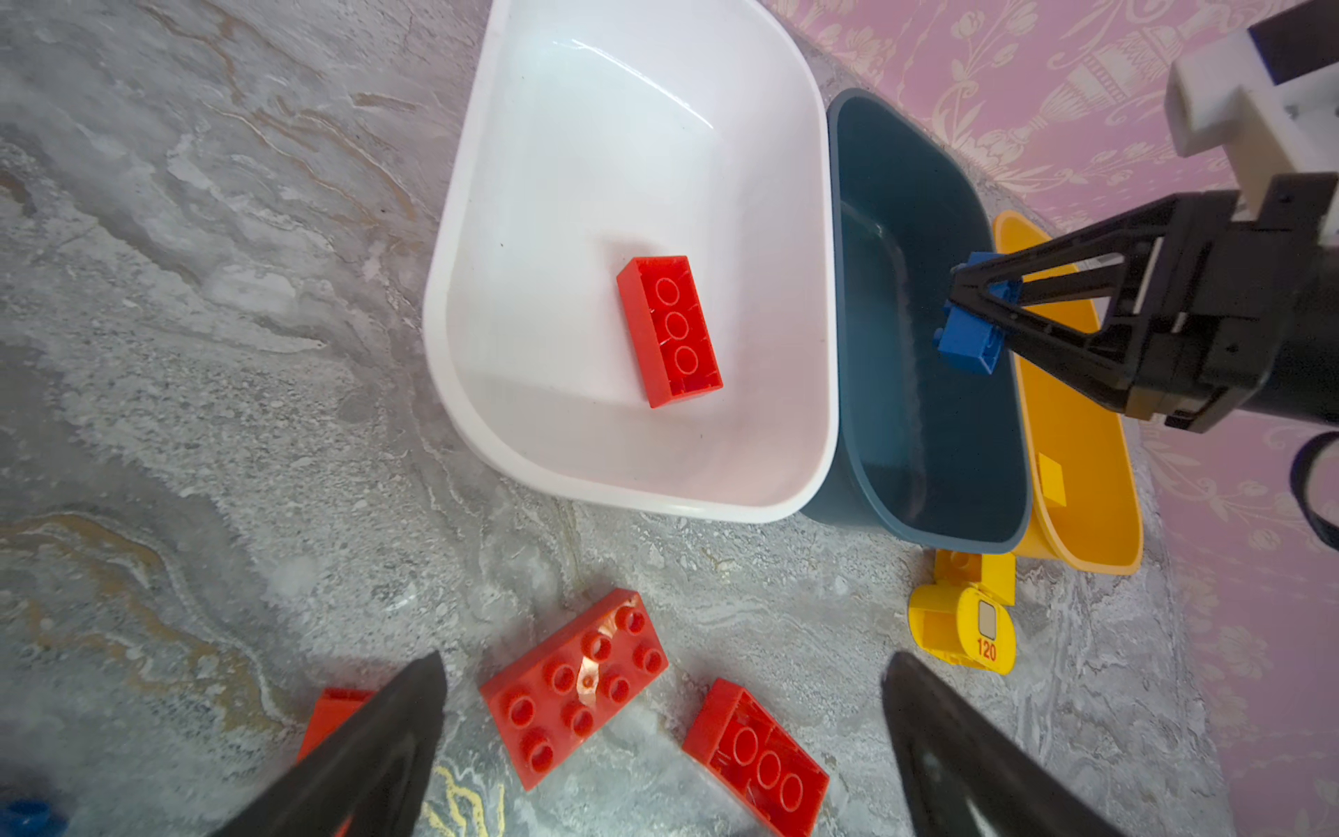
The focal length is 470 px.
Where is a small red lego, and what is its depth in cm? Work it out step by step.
Pixel: (736, 739)
Edge pixels: (731, 791), (785, 733)
Size in pixels = √((785 - 731)² + (791 - 733)²) = 79 px
Physical size ≈ 3.3 cm
Distance from the camera = focal length · physical size / size in pixels = 470 · 3.3 / 79 = 19.6 cm
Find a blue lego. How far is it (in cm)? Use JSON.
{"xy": [969, 341], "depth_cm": 22.6}
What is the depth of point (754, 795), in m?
0.196
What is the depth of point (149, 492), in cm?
14.0
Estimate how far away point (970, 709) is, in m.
0.075
